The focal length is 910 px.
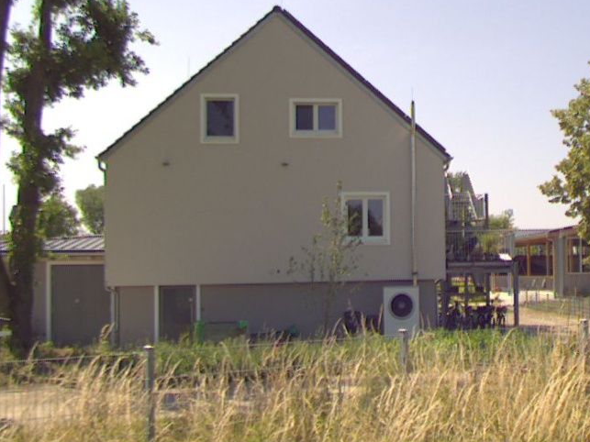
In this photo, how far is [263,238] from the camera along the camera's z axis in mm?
29445

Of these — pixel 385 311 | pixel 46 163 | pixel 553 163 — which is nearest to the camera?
pixel 46 163

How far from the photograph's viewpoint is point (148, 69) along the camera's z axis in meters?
23.4

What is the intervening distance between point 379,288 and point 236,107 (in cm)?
722

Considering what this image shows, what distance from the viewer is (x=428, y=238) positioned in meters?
29.4

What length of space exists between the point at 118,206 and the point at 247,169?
13.7 feet

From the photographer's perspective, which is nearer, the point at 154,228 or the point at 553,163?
the point at 154,228

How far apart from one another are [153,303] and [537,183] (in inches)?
1289

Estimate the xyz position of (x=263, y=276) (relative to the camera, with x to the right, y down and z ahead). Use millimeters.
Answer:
(-942, 1720, 29405)

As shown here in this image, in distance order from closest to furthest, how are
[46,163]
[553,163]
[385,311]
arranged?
[46,163] < [385,311] < [553,163]

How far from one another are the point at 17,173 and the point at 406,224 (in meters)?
12.3

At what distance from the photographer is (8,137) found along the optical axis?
23.6 metres

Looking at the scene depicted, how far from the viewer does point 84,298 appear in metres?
30.9

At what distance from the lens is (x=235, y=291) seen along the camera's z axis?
2970 centimetres

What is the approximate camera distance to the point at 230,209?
96.8 feet

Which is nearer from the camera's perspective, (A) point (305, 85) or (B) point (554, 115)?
(A) point (305, 85)

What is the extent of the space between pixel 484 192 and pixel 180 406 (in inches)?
838

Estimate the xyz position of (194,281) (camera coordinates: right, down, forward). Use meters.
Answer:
(-3.09, 1.87, 29.43)

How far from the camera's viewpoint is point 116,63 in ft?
79.3

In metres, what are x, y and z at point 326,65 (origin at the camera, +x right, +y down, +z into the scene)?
(1.07, -4.84, 29.68)

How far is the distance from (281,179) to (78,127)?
288 inches

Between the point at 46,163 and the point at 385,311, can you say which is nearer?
the point at 46,163

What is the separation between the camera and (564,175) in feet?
176
